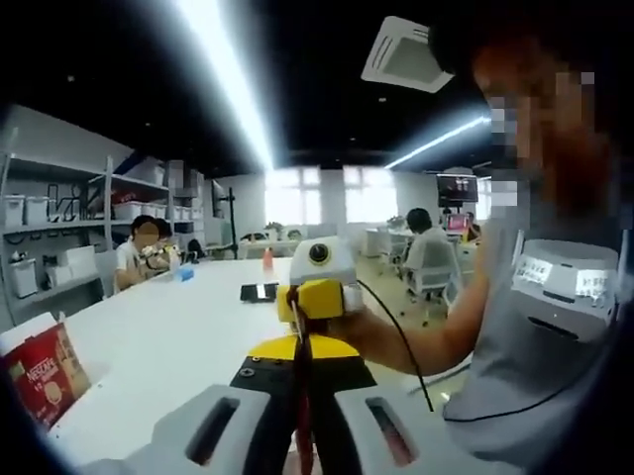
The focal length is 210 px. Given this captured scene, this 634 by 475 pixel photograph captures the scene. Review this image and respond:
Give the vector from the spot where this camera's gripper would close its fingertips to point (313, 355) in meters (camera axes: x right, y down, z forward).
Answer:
(0.004, 0.004, -0.037)

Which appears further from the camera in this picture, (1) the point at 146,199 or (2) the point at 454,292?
(1) the point at 146,199

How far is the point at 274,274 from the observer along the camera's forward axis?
1286 mm

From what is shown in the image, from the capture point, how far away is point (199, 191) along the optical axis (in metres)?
4.063

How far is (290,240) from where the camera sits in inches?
135.64

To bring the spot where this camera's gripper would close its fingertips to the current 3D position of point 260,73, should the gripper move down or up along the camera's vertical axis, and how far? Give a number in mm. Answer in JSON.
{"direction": "up", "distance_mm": 1837}

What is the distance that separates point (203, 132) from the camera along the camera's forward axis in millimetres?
2762

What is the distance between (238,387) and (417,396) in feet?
1.735

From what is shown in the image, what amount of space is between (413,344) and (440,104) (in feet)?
10.567

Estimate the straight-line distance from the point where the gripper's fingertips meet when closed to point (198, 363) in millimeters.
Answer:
462

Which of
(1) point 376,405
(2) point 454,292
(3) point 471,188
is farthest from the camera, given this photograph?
(3) point 471,188

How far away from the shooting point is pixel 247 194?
4761 mm

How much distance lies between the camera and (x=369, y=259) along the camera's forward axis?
15.469ft

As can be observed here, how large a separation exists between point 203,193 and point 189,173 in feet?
2.215

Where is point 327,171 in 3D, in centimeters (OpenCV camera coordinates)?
(38.6, -164.9, 488.1)

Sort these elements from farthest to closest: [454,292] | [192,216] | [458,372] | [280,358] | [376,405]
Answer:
1. [192,216]
2. [454,292]
3. [458,372]
4. [280,358]
5. [376,405]

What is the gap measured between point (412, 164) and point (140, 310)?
5926mm

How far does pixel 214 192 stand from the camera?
1.852m

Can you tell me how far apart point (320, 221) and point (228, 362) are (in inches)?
179.13

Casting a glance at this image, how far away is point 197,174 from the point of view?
3965mm

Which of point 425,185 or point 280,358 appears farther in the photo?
point 425,185

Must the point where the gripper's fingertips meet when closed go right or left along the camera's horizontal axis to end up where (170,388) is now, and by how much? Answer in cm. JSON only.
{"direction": "left", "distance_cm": 29.8}

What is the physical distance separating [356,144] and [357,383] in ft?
14.719

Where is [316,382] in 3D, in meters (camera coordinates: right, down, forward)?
(0.002, 0.054, 0.066)

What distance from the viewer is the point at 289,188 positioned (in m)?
4.830

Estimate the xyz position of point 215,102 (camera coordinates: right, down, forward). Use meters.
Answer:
(-1.228, -1.759, 2.048)

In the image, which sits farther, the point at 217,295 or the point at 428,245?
the point at 428,245
